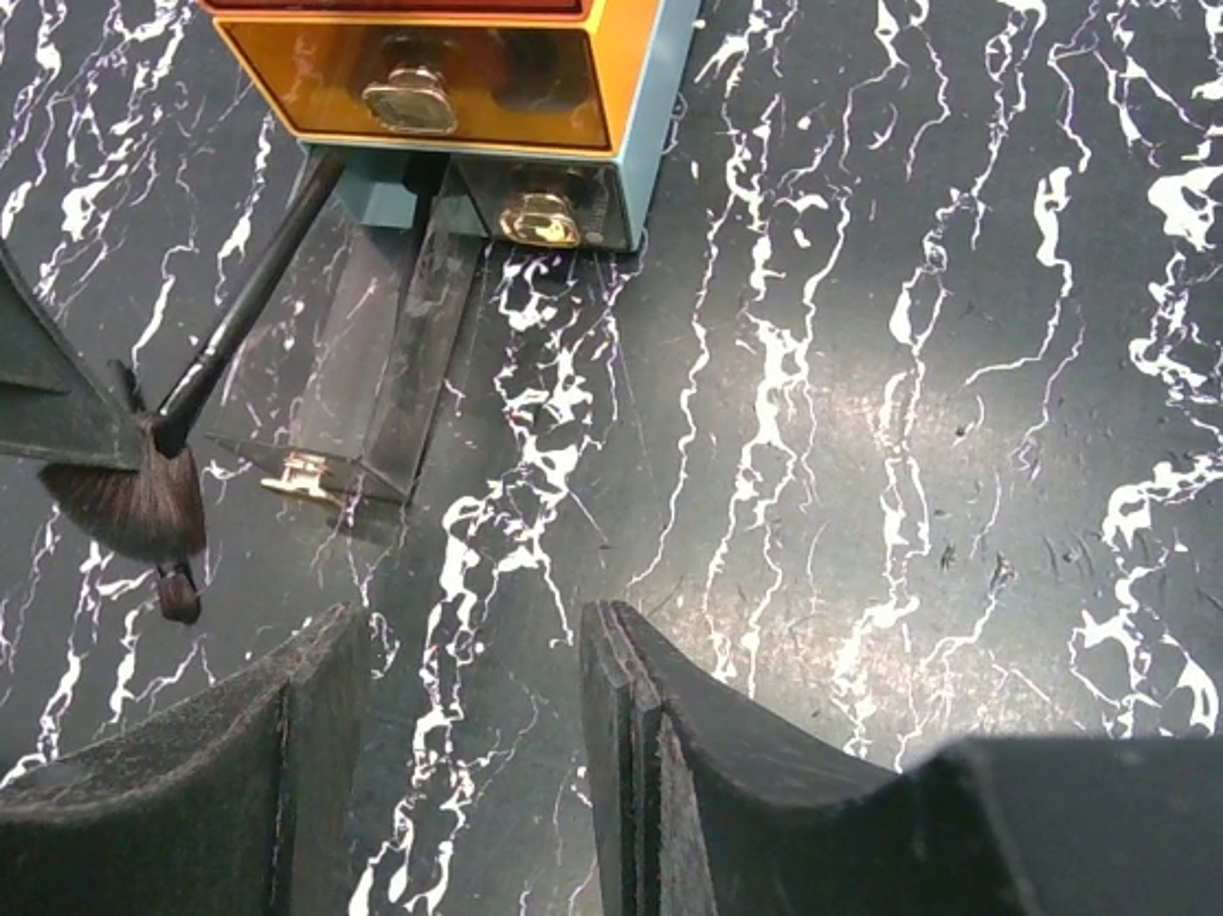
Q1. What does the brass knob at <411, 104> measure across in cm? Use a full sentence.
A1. Side to side, the width of the brass knob at <411, 104> is about 2.7 centimeters.

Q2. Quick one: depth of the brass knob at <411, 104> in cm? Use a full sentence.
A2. The distance from the camera to the brass knob at <411, 104> is 35.4 centimeters.

